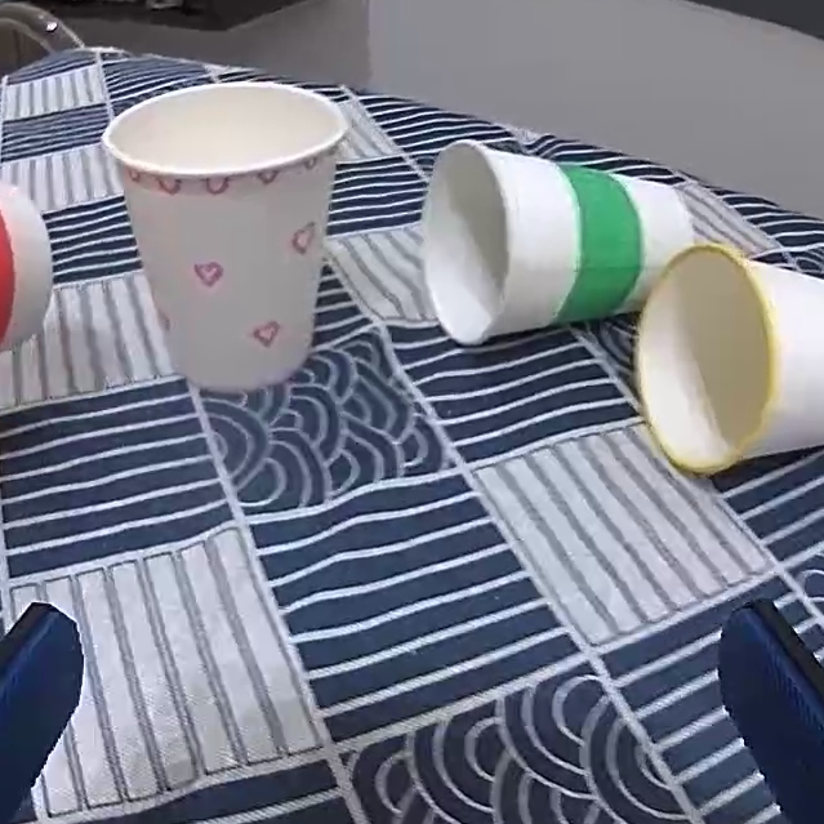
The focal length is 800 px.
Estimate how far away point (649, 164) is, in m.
0.424
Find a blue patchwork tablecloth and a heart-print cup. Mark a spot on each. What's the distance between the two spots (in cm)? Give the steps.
Blue patchwork tablecloth: pixel (393, 562), depth ≈ 22.0 cm
Heart-print cup: pixel (232, 234), depth ≈ 22.3 cm
Difference in the image plane ≈ 10.4 cm
Depth difference = 22.3 - 22.0 = 0.3 cm
Total distance = √(difference in the image plane² + depth difference²) = √(10.4² + 0.3²) = 10.4 cm
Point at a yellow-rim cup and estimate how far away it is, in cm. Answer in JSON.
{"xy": [767, 356], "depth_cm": 20.9}
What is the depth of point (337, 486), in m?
0.241
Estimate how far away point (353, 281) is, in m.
0.325
